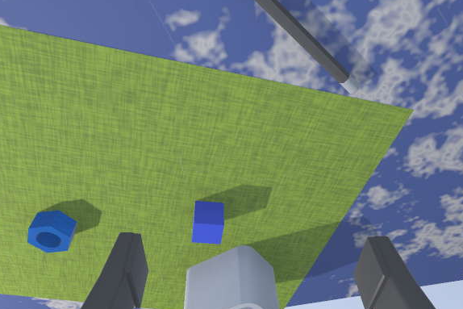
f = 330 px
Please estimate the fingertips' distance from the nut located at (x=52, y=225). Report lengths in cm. Around 26.0 cm.
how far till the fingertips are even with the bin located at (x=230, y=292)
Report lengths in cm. Around 10.7 cm.
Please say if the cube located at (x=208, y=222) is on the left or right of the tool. Left.
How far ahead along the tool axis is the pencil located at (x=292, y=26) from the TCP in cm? Around 14.6 cm.
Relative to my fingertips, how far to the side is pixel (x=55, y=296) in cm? 22.7 cm left.
